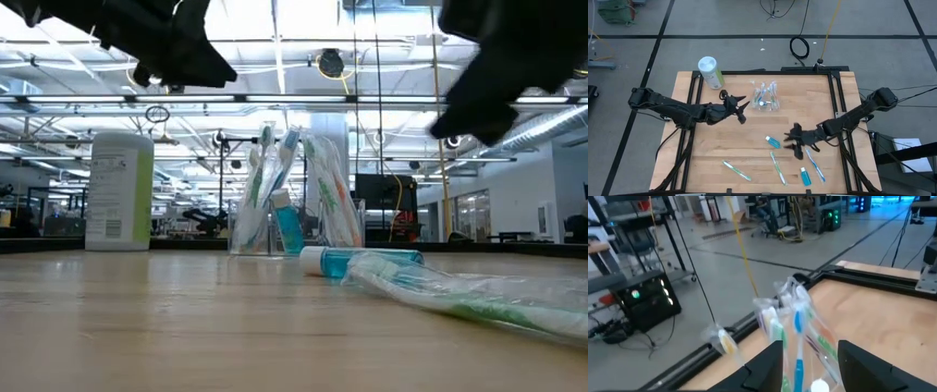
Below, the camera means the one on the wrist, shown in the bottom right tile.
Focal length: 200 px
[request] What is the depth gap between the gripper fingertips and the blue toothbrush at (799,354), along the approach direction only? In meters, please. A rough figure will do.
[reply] around 0.11 m
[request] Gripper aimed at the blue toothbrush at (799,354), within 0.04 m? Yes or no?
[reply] no
